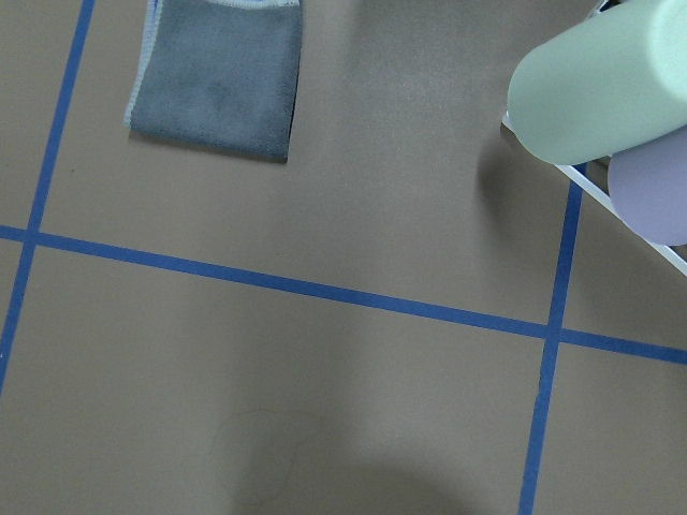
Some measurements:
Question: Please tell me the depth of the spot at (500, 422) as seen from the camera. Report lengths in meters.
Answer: 0.36 meters

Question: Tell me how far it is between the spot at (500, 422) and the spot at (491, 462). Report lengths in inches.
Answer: 1 inch

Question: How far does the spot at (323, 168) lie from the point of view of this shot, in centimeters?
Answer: 38 centimeters

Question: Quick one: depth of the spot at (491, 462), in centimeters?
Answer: 35 centimeters

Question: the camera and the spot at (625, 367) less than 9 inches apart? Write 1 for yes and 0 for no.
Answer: 0

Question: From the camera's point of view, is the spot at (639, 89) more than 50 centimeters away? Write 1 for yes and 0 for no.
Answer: 0

